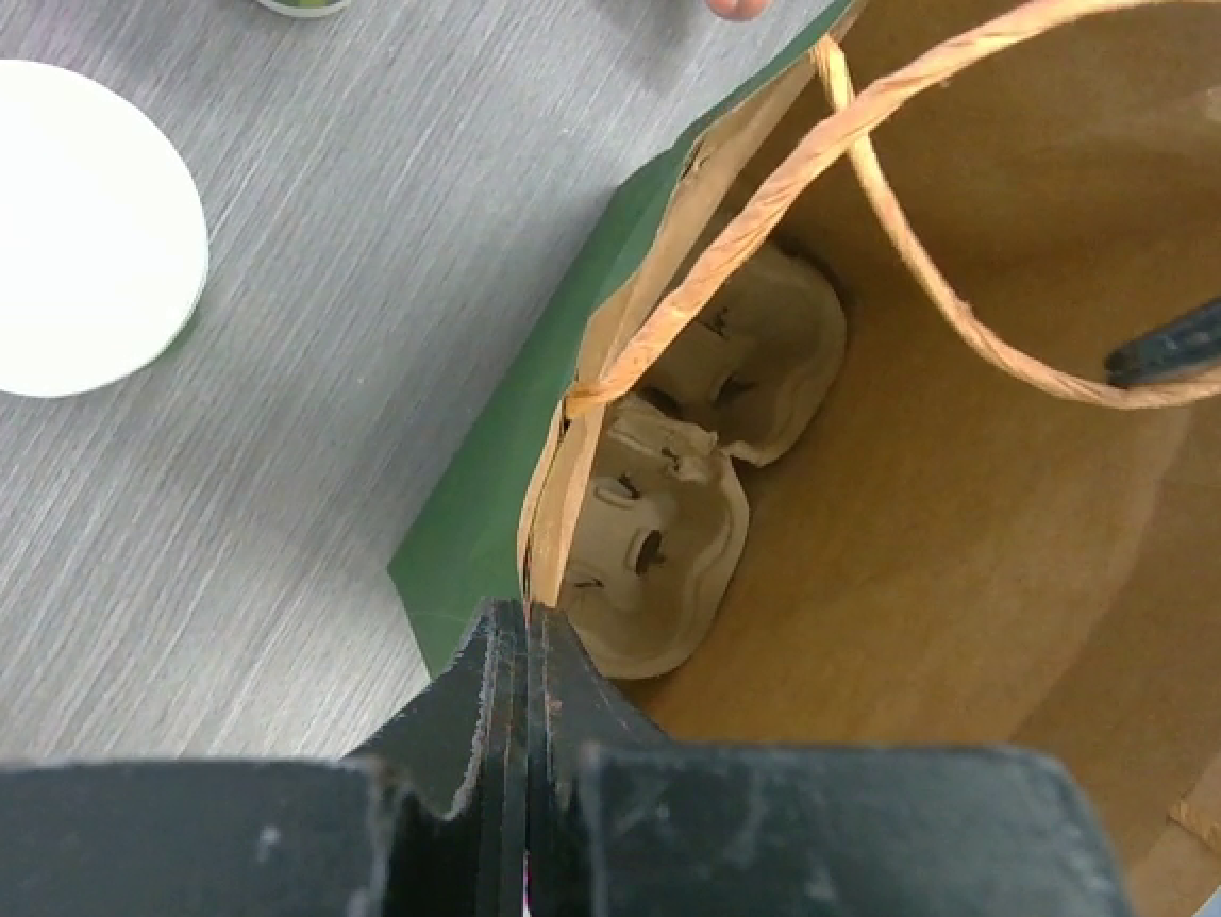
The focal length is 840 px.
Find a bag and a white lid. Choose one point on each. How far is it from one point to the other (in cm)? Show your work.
Bag: pixel (977, 558), depth ≈ 24.5 cm
White lid: pixel (37, 239), depth ≈ 22.6 cm
Offset in the image plane ≈ 28.1 cm
Depth offset = 24.5 - 22.6 = 1.9 cm
Total distance = sqrt(offset in the image plane^2 + depth offset^2) = sqrt(28.1^2 + 1.9^2) = 28.2 cm
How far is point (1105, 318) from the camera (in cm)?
22.1
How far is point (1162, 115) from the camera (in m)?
0.189
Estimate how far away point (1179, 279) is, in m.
0.205
